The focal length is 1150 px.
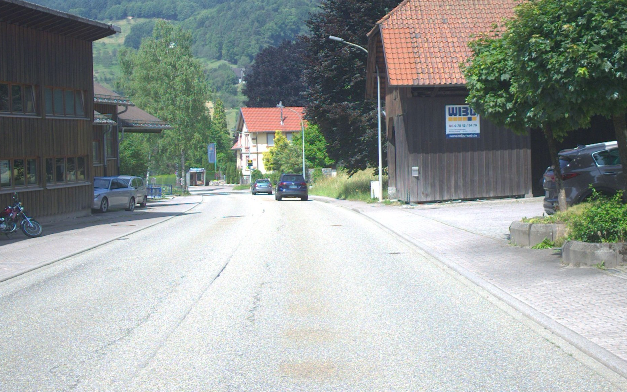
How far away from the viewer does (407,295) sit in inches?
570

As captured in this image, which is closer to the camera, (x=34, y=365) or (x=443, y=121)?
(x=34, y=365)

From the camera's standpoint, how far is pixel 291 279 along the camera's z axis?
53.7ft

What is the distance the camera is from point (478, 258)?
19.5m

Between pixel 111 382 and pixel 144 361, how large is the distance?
33.9 inches

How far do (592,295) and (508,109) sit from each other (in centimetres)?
677

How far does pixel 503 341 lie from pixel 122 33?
34893 millimetres

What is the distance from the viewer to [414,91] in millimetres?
44406

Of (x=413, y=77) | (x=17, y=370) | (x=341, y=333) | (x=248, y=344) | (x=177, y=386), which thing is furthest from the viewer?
(x=413, y=77)

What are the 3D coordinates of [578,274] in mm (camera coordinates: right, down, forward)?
(3581, 1054, 15486)

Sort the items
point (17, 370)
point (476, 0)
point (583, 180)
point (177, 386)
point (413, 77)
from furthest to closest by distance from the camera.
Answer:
point (476, 0)
point (413, 77)
point (583, 180)
point (17, 370)
point (177, 386)

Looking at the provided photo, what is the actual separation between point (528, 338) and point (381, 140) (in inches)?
1860

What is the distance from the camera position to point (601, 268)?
51.1 feet

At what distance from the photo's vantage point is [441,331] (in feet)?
36.5

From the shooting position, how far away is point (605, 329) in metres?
10.8

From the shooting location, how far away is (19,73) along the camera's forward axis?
120 ft

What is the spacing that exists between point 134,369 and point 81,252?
1569 centimetres

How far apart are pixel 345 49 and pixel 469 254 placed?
4083 centimetres

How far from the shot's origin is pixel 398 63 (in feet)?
142

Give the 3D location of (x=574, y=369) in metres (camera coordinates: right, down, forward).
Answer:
(2.05, 1.35, 9.00)

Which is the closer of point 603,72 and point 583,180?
point 603,72

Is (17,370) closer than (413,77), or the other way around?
(17,370)

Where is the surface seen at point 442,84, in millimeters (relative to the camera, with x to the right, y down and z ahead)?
(4758, -4091, 42426)
